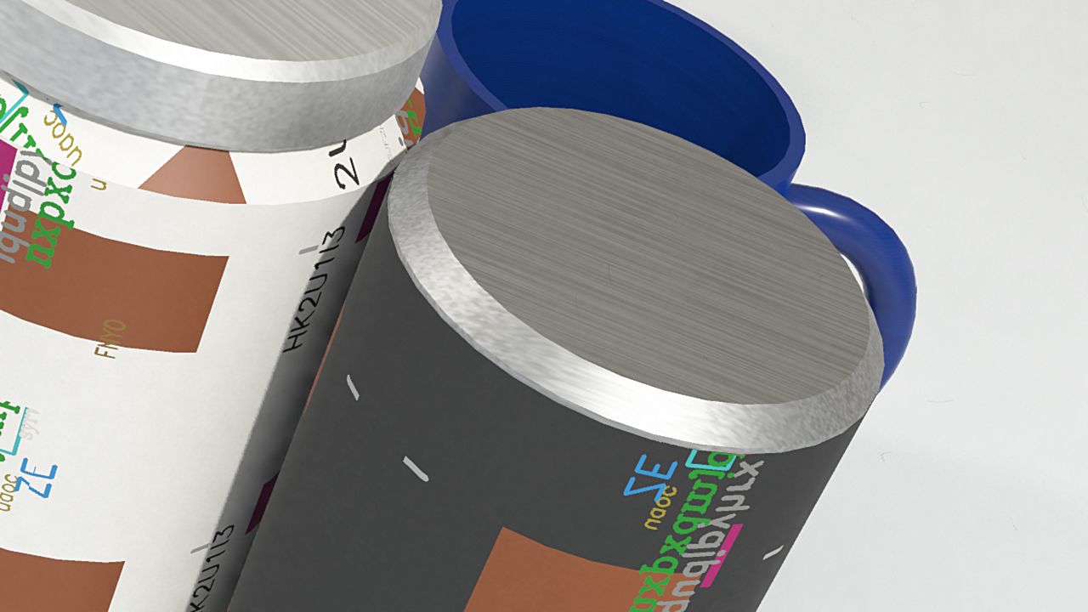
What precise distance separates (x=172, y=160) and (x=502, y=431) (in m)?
0.058

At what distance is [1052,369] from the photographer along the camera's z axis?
561mm

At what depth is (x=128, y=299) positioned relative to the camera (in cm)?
32.2

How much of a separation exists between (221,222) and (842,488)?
21.0cm

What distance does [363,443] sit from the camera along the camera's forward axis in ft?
1.047

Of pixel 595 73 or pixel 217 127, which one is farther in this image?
pixel 595 73

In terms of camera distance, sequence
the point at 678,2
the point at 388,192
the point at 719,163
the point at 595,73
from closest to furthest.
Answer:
the point at 388,192, the point at 719,163, the point at 595,73, the point at 678,2

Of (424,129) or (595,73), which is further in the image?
(595,73)

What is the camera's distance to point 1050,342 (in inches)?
22.47

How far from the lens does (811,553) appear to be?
1.540 ft

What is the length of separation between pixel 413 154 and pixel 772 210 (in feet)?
0.181

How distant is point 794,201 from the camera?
1.384 feet

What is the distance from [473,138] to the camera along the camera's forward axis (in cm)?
33.1

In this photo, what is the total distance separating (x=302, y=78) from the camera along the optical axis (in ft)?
1.023

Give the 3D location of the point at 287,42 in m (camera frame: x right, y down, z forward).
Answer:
(-0.035, -0.035, 0.315)

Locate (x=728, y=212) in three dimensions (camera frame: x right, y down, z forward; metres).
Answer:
(0.027, -0.014, 0.340)

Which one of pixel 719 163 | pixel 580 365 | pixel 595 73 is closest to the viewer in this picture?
pixel 580 365

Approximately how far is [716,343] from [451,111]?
0.322ft

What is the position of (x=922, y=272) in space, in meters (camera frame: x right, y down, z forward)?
(0.093, -0.008, 0.576)

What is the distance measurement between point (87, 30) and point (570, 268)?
71 millimetres

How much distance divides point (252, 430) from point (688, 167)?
3.00 inches

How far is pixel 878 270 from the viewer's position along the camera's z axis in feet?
1.404
